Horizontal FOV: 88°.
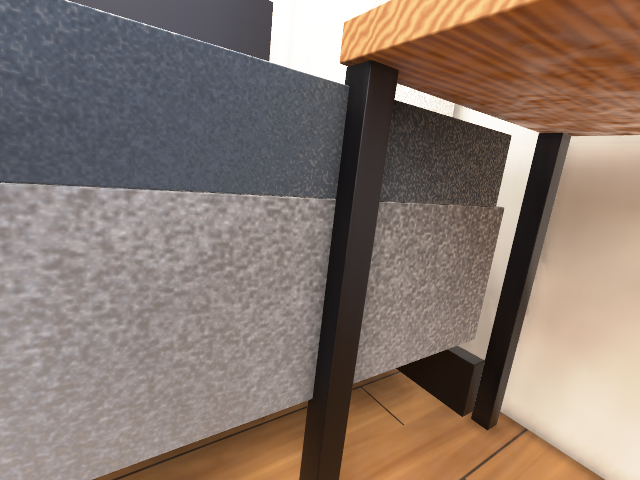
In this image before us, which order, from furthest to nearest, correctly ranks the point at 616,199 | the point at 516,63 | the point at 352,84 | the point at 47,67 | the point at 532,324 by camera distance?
the point at 532,324, the point at 616,199, the point at 352,84, the point at 516,63, the point at 47,67

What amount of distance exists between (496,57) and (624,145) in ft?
1.606

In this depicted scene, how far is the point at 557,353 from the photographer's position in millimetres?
676

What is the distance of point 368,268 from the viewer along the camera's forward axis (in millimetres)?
384

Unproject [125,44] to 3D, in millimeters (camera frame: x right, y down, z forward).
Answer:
(-138, -139, 234)

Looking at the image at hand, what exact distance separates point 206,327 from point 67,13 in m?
0.261

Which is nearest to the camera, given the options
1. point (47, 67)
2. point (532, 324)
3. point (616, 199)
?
point (47, 67)

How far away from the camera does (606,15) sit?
0.199 meters

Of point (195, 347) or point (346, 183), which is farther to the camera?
point (346, 183)

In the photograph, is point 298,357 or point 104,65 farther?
point 298,357

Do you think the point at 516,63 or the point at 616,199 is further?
the point at 616,199

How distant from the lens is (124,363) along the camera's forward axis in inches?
11.22

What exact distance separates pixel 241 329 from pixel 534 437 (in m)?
0.733

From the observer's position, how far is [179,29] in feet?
3.870

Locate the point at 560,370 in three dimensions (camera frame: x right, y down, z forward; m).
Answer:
(0.491, 0.267, 0.673)

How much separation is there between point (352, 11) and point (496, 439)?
133.2 centimetres

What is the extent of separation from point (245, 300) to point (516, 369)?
698 millimetres

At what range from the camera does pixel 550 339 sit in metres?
0.686

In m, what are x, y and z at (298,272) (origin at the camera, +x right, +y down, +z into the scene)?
(-0.024, 0.036, 0.366)

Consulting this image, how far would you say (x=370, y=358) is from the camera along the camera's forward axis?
0.474 metres

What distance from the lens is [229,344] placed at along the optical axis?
339mm

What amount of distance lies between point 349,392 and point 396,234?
0.213 meters

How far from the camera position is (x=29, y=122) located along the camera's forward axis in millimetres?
216
